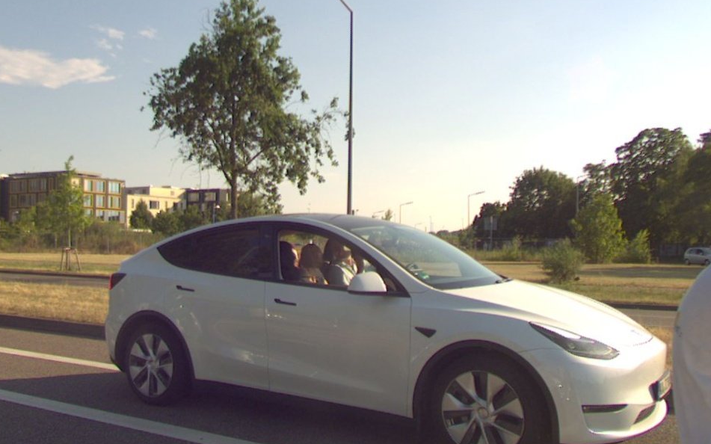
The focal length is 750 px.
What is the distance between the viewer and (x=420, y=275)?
17.0ft

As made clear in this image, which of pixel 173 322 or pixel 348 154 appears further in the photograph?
pixel 348 154

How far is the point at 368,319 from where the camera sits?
5150mm

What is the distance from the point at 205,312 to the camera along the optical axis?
19.2 ft

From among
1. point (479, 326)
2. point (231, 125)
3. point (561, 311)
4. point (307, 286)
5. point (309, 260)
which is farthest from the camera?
point (231, 125)

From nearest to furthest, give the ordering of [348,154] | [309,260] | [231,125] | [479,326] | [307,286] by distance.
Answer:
[479,326], [307,286], [309,260], [348,154], [231,125]

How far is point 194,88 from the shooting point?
26996mm

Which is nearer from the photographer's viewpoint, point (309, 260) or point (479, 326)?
point (479, 326)

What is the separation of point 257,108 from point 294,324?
70.0ft

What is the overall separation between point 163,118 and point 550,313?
23618mm

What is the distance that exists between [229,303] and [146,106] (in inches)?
1000

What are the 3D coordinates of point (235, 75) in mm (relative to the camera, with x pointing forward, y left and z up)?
(26594, 4347, 5170)

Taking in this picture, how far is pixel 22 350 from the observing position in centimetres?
907

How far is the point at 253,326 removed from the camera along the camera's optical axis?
559 centimetres

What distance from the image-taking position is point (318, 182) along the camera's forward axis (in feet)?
94.9

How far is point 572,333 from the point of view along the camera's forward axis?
4.58 metres

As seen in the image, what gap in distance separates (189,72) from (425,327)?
76.4 ft

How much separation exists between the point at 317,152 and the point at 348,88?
2.57m

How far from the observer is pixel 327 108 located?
28940 mm

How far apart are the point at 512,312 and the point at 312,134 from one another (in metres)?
23.0

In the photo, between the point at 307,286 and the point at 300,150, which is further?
the point at 300,150

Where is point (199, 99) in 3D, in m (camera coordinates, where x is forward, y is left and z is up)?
(27.54, 5.85, 4.47)

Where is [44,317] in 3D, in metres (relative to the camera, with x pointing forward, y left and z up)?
(11.12, 4.83, -1.45)
